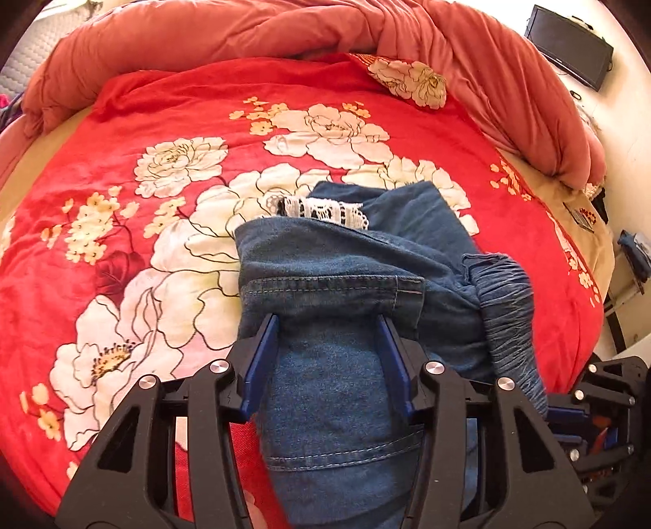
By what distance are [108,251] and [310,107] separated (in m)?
0.320

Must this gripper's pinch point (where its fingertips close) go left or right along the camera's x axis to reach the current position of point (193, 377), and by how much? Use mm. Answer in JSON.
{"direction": "left", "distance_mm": 43}

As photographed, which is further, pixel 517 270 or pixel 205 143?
pixel 205 143

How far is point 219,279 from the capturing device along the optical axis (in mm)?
152

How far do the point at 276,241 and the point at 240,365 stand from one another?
0.069 m

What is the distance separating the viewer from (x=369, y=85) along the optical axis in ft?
1.306

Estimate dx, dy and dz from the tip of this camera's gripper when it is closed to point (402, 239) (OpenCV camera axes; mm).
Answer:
(46, -47, 14)

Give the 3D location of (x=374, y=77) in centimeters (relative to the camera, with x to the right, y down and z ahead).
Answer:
(9.5, -35.2, 38.4)

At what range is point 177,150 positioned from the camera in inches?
9.10

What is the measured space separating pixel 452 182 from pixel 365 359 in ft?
0.862

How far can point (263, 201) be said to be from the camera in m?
0.201

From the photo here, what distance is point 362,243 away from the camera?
0.433ft

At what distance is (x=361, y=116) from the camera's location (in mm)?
338

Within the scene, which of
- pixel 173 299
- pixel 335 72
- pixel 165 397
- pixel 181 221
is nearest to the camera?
pixel 165 397

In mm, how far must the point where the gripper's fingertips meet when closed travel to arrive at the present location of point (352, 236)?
50

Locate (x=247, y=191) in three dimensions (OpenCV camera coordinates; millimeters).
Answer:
(-67, -59, 205)

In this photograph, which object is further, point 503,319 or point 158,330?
point 158,330

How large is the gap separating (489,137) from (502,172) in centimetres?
20.4

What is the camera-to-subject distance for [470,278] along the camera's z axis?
0.379ft

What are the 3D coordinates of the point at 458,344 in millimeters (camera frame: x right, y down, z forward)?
(65, 41, 105)

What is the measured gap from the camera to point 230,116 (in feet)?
0.942

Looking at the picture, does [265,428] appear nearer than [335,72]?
Yes

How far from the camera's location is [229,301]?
14.4cm

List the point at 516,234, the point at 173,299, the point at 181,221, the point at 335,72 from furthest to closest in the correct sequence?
the point at 335,72 > the point at 516,234 > the point at 181,221 > the point at 173,299

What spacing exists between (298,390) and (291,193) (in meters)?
0.161

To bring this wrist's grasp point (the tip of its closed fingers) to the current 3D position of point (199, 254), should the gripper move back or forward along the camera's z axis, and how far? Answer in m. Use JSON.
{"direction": "forward", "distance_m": 0.030}

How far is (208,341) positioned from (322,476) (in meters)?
0.093
